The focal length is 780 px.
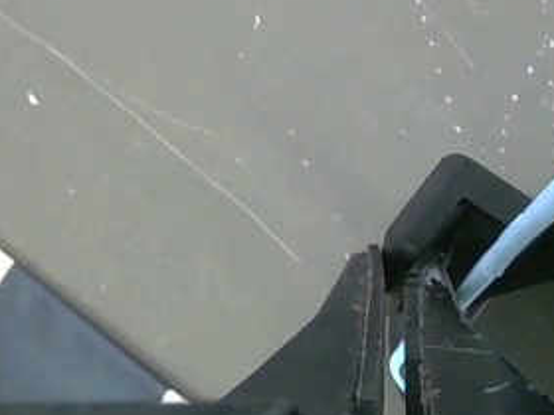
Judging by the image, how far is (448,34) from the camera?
0.36 meters

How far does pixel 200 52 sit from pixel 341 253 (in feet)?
0.40

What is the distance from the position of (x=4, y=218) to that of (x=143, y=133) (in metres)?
0.07

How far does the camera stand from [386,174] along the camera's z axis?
1.149 ft

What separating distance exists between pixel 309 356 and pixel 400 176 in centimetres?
26.1

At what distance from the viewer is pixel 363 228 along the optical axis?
346mm

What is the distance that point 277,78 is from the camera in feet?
1.22

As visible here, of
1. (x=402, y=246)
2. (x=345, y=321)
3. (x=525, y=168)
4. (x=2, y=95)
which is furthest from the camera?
(x=2, y=95)

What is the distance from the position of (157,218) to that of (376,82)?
0.12m

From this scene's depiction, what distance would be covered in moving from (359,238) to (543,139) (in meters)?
0.10

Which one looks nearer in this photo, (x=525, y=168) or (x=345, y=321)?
(x=345, y=321)

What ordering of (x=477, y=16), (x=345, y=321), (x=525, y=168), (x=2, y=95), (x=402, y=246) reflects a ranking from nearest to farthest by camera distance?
(x=345, y=321) → (x=402, y=246) → (x=525, y=168) → (x=477, y=16) → (x=2, y=95)

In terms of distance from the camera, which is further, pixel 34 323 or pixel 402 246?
pixel 34 323

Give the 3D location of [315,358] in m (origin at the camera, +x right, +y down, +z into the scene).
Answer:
(0.005, 0.018, 0.095)

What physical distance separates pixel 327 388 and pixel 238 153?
284 mm

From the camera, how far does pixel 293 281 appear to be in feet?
1.13

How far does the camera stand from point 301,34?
375 millimetres

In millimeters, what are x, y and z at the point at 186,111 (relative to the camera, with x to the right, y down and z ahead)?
(-41, -46, 375)

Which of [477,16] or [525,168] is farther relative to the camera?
[477,16]

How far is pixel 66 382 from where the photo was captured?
0.35 metres

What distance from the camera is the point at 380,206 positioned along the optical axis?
1.138 feet

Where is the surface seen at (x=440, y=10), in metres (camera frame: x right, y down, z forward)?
(0.080, -0.096, 0.366)

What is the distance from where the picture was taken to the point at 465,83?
0.35m
